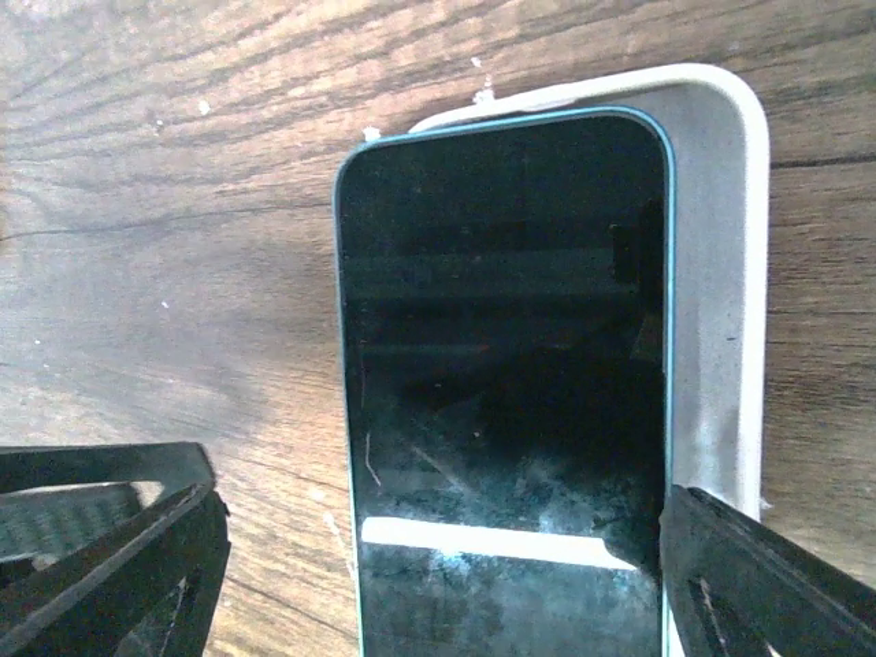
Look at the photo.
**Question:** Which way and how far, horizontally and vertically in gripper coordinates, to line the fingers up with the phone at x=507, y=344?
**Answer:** It's 1.3 cm to the right and 2.3 cm up in the gripper's frame.

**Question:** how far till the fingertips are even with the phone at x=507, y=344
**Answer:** 2.5 cm in the pointing direction.

